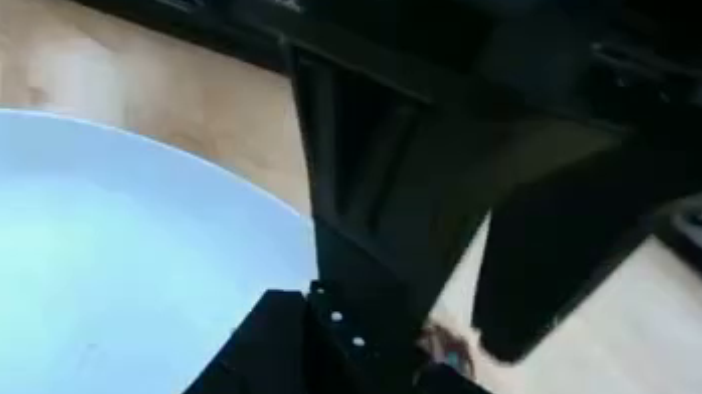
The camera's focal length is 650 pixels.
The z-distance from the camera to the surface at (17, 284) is 158 millimeters.
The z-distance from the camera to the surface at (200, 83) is 365 millimeters.
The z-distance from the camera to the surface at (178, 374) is 163 millimeters.
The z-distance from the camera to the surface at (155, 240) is 202 millimeters.
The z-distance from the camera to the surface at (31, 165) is 195 millimeters.
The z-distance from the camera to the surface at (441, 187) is 111 millimeters.
